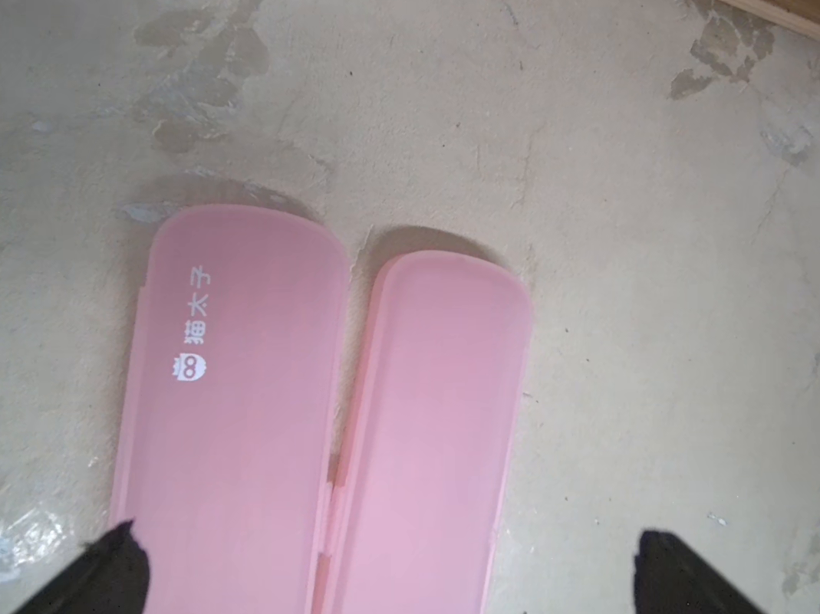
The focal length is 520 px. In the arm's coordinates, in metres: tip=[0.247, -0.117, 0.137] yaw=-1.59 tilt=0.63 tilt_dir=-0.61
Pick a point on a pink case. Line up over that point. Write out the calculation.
Pink case: pixel (242, 302)
Going straight down, the gripper lands at: (293, 420)
Error right in the image ≈ -0.019 m
Error up in the image ≈ 0.042 m
Image right, in the arm's axes = (cos(yaw), sin(yaw)) = (cos(-1.59), sin(-1.59)) = (-0.019, -1.000)
Image up, in the arm's axes = (-sin(yaw), cos(yaw)) = (1.000, -0.019)
Move = error right × image right + error up × image up = -0.019 × (-0.019, -1.000) + 0.042 × (1.000, -0.019) = (0.042, 0.018) m
Target = tip + move = (0.247, -0.117) + (0.042, 0.018) = (0.289, -0.099) m
Length of the move = √(0.042² + 0.018²) = 0.046 m
Lined up already (within 0.02 m)? 0.046 ≥ 0.02, so no
